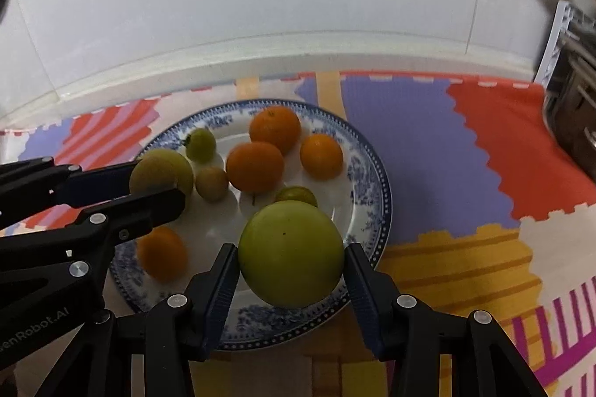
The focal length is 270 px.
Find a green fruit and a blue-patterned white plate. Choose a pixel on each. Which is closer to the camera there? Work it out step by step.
Green fruit: at (290, 247), depth ≈ 10.0 cm
Blue-patterned white plate: at (356, 198), depth ≈ 17.8 cm
Compare the depths: 10.0 < 17.8
Closer: green fruit
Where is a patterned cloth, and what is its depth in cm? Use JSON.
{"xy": [500, 226], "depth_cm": 15.9}
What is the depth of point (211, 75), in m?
0.279
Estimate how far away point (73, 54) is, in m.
0.248
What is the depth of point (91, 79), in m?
0.282
